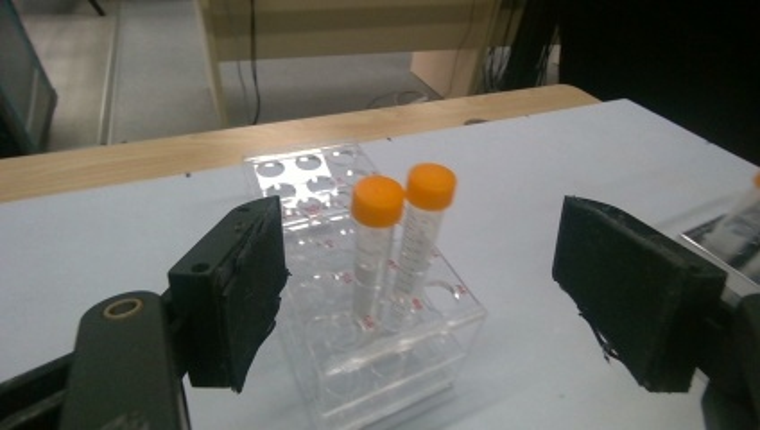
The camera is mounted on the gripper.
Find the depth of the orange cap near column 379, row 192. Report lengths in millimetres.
From where the picture was taken, the orange cap near column 379, row 192 is about 151 mm away.
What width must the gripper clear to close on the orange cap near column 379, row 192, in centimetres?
In reality, the orange cap near column 379, row 192 is 1.9 cm wide.
